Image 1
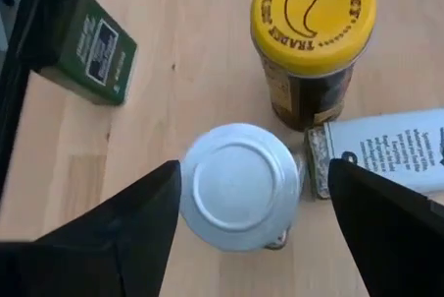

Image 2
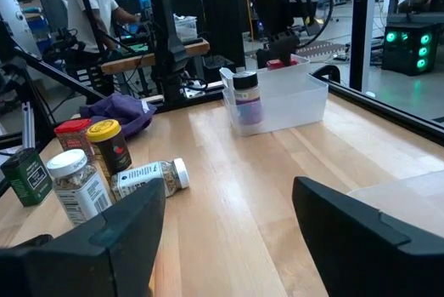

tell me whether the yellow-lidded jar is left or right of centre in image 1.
right
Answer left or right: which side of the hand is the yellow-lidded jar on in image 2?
left
